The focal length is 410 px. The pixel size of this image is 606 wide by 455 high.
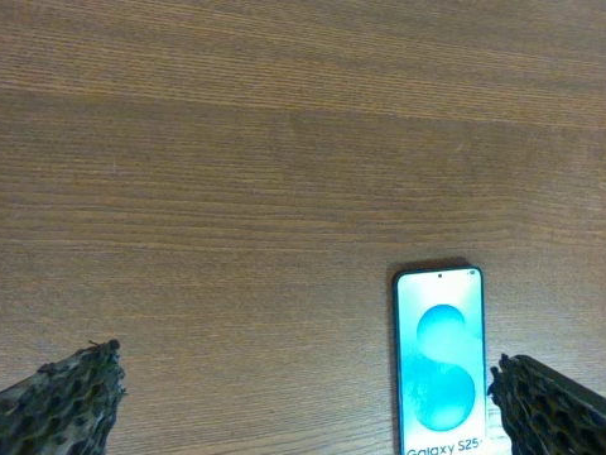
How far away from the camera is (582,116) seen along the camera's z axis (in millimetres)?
354

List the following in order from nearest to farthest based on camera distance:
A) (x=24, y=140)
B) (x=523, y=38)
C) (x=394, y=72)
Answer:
(x=24, y=140)
(x=394, y=72)
(x=523, y=38)

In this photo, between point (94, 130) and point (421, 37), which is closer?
point (94, 130)

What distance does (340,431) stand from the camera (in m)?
0.314

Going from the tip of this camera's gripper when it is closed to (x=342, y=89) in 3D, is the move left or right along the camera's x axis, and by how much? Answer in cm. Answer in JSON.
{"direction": "right", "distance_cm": 2.8}

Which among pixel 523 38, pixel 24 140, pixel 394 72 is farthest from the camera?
pixel 523 38

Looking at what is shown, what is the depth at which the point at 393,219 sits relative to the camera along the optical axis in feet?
1.051

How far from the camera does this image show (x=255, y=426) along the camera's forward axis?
301 mm

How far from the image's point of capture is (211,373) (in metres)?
0.295

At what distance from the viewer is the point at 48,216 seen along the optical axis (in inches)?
10.75

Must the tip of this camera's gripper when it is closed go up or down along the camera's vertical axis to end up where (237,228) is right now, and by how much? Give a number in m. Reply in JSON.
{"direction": "up", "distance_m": 0.033}

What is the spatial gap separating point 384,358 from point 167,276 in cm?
17.6

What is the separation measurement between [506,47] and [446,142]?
10.1cm

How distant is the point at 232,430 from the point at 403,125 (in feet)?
0.863

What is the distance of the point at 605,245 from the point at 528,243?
0.083m

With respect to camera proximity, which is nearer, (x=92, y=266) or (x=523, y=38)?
(x=92, y=266)

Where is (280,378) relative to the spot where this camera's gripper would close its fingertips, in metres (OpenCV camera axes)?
(-0.018, 0.078, 0.209)

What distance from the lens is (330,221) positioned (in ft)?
1.018

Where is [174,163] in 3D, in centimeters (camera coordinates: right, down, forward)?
(-8.9, -4.4, 28.8)

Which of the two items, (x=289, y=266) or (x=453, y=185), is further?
(x=453, y=185)

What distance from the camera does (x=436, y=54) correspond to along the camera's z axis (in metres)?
0.326

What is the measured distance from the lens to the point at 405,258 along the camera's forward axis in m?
0.323

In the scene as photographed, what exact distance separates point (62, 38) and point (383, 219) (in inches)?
10.02

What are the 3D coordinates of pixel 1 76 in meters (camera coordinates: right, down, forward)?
(-0.192, -0.097, 0.266)

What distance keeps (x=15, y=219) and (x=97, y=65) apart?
0.114m

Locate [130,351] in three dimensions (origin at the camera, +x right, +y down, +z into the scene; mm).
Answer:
(-118, 85, 284)

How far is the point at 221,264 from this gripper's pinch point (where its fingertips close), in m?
0.209
